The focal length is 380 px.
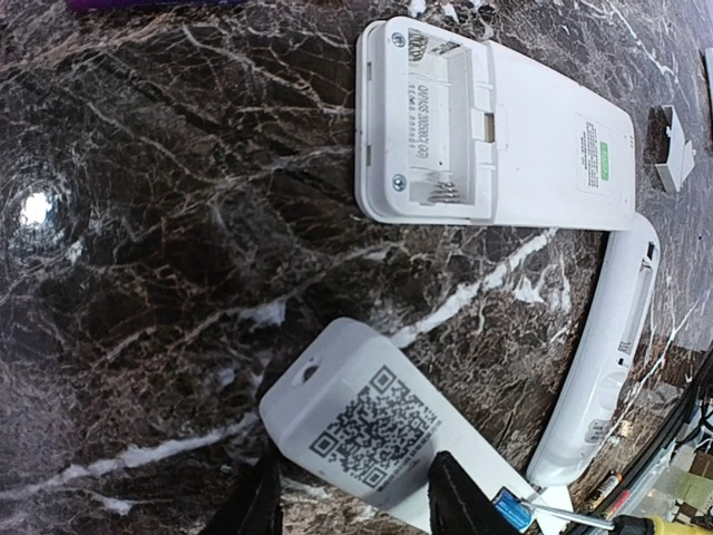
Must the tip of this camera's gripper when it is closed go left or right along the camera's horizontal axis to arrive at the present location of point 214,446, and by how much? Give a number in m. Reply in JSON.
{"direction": "left", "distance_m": 0.037}

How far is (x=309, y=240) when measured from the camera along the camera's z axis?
9.3 cm

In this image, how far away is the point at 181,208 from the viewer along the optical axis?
7.9 cm

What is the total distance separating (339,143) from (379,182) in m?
0.02

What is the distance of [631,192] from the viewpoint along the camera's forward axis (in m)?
0.13

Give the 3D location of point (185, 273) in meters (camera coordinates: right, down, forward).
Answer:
(-0.037, 0.001, 0.081)

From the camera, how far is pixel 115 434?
0.08m

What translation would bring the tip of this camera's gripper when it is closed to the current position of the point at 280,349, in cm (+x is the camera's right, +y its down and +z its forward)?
(-1.9, -3.4, 0.2)

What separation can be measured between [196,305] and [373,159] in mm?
54

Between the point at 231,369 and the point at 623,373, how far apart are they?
175 millimetres

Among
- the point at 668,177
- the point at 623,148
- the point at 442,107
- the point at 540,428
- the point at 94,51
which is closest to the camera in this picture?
the point at 94,51

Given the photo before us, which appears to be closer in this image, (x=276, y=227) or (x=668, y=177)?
(x=276, y=227)

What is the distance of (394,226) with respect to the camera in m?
0.10

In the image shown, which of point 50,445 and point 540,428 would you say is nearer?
point 50,445

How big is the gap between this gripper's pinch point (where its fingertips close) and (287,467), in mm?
21

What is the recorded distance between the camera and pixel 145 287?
7.8 cm

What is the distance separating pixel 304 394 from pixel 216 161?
5.6cm

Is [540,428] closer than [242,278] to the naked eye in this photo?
No

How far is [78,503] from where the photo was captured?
0.07 metres

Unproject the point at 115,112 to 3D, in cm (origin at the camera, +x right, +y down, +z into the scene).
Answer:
(-5.1, -3.5, 6.9)

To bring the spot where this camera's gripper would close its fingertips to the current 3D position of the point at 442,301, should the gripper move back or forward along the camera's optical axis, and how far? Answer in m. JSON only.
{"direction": "forward", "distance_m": 0.022}

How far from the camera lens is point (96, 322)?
0.07m

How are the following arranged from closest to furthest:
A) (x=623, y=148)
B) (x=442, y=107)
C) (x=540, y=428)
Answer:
(x=442, y=107)
(x=623, y=148)
(x=540, y=428)

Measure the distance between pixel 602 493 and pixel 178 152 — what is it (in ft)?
1.08

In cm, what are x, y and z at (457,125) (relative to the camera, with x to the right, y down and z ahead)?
(3.0, -3.9, 9.7)

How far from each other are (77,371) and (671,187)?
1.040ft

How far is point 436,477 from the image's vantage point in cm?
8.4
